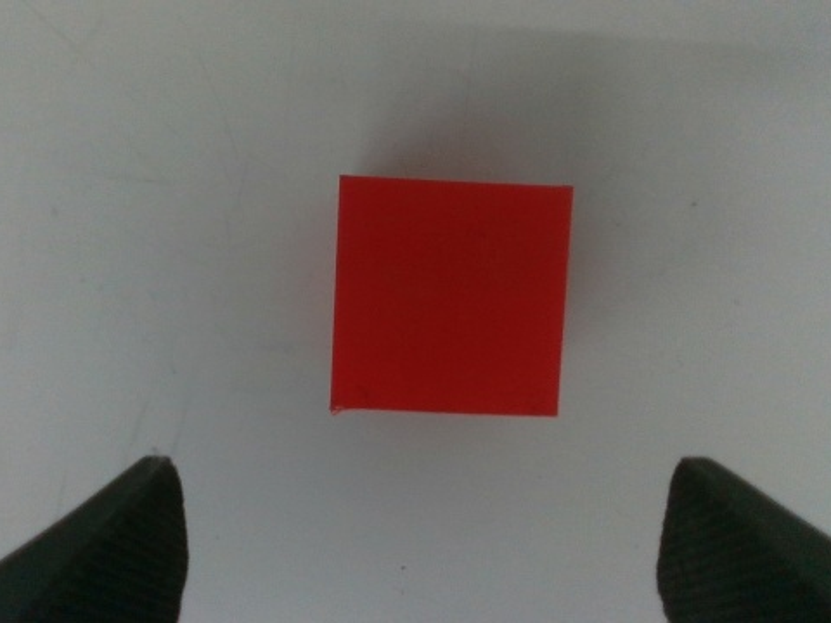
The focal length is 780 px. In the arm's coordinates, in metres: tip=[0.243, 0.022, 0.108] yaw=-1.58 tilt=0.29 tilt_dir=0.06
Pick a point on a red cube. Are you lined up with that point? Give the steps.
Red cube: pixel (452, 244)
Going straight down, the gripper lands at: (412, 399)
Error right in the image ≈ 0.007 m
Error up in the image ≈ 0.042 m
Image right, in the arm's axes = (cos(yaw), sin(yaw)) = (cos(-1.58), sin(-1.58)) = (-0.009, -1.000)
Image up, in the arm's axes = (-sin(yaw), cos(yaw)) = (1.000, -0.009)
Move = error right × image right + error up × image up = 0.007 × (-0.009, -1.000) + 0.042 × (1.000, -0.009) = (0.042, -0.007) m
New position = tip + move = (0.243, 0.022) + (0.042, -0.007) = (0.285, 0.015) m
Distance to move = √(0.042² + (-0.007)²) = 0.043 m
Lined up (within 0.02 m)? 0.043 ≥ 0.02, so no
